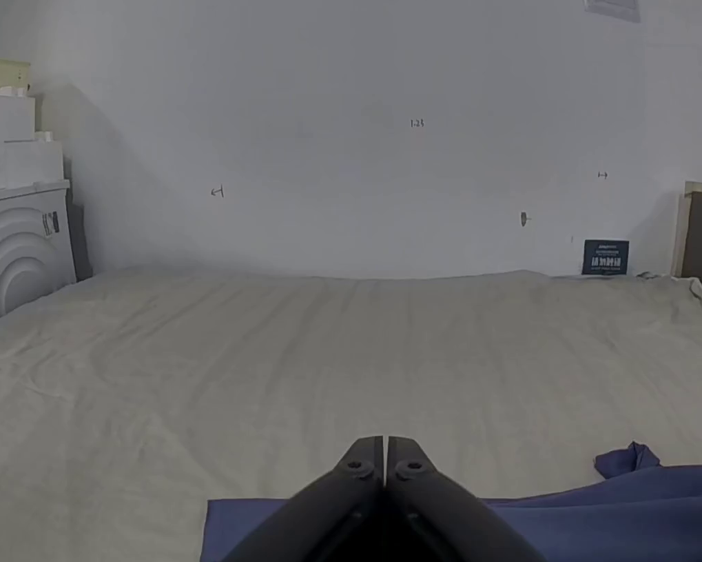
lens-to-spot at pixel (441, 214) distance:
114 cm
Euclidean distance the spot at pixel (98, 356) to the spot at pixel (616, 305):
112 cm
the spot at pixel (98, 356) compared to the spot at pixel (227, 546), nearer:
the spot at pixel (227, 546)
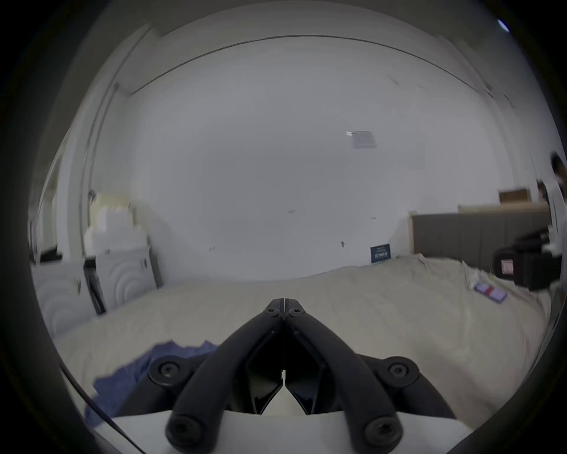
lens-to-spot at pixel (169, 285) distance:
105 cm
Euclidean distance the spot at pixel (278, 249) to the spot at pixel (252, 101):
125 cm
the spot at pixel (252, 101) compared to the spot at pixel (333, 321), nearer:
the spot at pixel (333, 321)
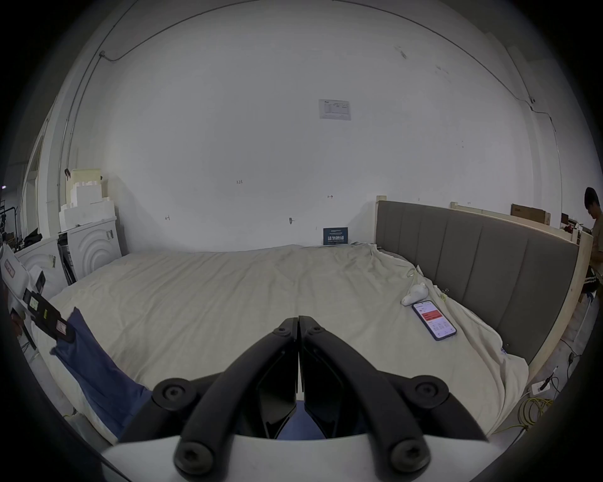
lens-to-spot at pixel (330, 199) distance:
117 cm
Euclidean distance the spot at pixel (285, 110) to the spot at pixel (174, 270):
121 cm
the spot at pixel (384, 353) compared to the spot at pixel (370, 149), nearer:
the spot at pixel (384, 353)
